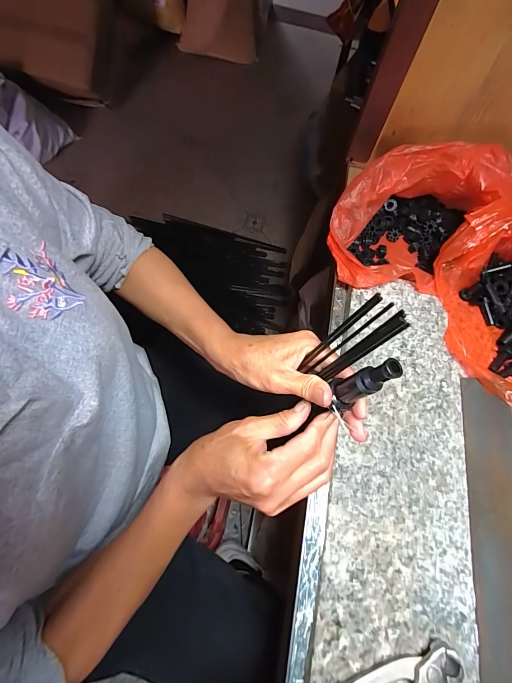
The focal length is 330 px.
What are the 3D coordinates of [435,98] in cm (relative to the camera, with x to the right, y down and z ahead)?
(25.2, -34.1, 40.2)

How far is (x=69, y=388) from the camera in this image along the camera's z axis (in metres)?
0.260

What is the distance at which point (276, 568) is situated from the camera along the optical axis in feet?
2.630

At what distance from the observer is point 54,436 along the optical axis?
256 millimetres

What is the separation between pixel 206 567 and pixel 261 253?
3.499ft

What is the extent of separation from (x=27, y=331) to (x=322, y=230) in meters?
1.018

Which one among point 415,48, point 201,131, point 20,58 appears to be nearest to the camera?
point 415,48

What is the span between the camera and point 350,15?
0.636m

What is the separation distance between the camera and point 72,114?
1.427 metres

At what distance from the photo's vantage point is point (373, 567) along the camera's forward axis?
0.329m

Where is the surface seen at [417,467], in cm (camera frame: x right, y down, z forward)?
(17.6, 13.1, 36.0)

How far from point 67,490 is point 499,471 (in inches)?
15.46

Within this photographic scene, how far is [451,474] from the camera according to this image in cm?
35.8

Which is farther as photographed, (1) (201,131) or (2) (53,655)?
(1) (201,131)

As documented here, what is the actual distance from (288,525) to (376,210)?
0.748 m

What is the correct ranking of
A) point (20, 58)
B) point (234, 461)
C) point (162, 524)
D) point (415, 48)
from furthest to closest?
1. point (20, 58)
2. point (415, 48)
3. point (162, 524)
4. point (234, 461)

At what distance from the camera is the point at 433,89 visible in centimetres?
39.2

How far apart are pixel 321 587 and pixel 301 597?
2.0 cm

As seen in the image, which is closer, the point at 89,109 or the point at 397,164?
the point at 397,164

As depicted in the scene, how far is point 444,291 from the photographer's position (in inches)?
16.92

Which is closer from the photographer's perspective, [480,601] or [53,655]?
[53,655]

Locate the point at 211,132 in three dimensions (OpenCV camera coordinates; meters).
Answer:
(-0.273, -1.342, 1.976)

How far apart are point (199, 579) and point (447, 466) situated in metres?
0.360
